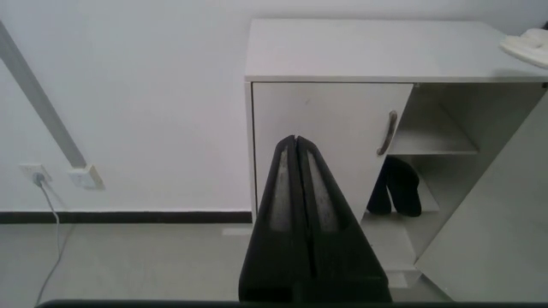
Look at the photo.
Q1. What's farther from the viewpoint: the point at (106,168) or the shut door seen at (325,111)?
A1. point at (106,168)

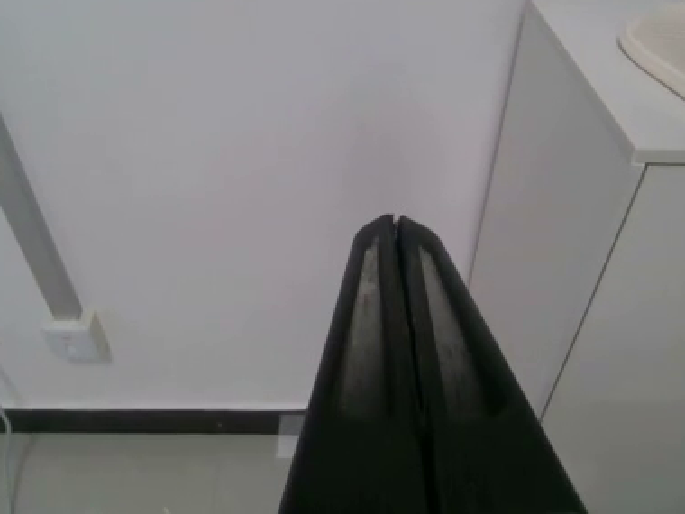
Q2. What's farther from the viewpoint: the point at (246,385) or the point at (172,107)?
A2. point at (246,385)

